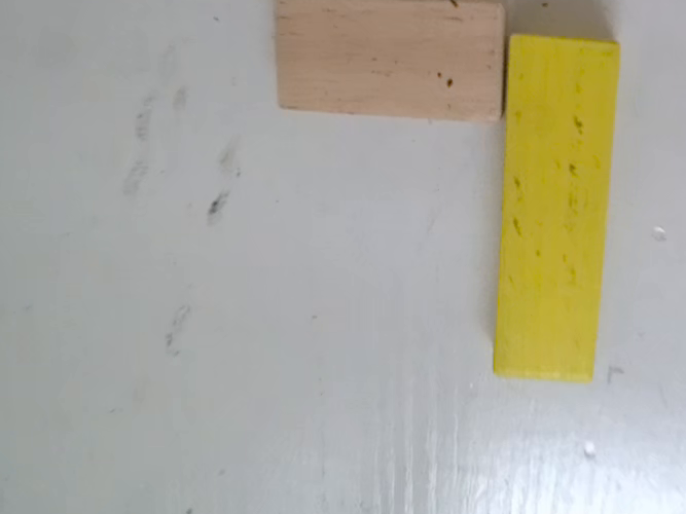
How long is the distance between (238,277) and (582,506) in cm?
12.4

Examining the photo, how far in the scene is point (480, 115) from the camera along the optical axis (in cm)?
17.6

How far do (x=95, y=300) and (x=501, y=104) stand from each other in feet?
0.443

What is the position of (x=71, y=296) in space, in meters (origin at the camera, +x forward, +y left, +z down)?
(0.238, 0.076, 0.010)

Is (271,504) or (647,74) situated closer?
(647,74)

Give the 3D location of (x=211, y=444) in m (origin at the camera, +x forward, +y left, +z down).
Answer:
(0.238, 0.037, 0.054)

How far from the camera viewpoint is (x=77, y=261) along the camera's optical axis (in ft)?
0.769

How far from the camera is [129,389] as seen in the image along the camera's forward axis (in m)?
0.241

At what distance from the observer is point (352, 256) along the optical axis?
8.23 inches

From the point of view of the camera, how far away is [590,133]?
6.63 inches

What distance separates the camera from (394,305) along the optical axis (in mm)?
209

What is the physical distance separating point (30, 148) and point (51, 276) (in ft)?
0.117

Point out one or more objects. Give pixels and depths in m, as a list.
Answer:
- short pale block (389, 56): 0.178 m
- yellow block (555, 206): 0.176 m

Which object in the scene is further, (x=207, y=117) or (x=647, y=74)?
(x=207, y=117)

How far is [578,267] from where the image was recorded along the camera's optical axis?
0.178m

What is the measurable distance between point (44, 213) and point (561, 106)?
15.4 cm

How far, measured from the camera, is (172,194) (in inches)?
8.67

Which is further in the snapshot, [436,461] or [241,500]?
[241,500]
